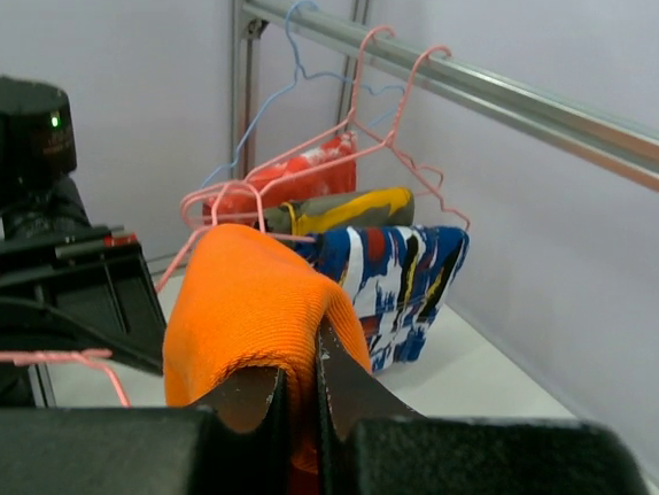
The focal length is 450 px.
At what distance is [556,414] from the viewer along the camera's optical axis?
74.3 centimetres

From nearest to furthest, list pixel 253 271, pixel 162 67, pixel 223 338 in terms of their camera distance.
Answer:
1. pixel 223 338
2. pixel 253 271
3. pixel 162 67

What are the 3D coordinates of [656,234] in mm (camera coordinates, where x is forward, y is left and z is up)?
(616, -440, 17)

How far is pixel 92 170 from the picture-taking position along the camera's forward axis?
2.590 ft

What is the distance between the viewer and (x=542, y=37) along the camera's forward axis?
67.5 cm

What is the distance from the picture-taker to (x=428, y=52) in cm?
42.9

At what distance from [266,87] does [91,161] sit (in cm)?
35.6

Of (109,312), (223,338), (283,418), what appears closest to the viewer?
(283,418)

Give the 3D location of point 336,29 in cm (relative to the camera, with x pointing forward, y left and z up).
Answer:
(52.7, -0.8, 25.2)

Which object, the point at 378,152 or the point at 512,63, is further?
the point at 378,152

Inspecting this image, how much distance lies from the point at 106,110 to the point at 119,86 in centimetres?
4.7

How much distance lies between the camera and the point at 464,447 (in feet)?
0.105

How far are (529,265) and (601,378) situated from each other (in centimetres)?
20.9

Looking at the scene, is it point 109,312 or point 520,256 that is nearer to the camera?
point 109,312

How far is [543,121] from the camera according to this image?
36.6cm

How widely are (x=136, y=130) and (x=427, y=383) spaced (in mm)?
675

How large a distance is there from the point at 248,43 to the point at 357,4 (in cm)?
32.4

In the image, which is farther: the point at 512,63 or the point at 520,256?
the point at 520,256

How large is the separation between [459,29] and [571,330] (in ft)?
1.771

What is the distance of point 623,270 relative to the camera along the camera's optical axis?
2.167ft

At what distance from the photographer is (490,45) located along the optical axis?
29.23 inches

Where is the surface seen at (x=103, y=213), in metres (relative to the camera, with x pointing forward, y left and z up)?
(0.843, 0.431, 0.066)

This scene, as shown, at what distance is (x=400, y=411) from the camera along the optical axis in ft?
0.240
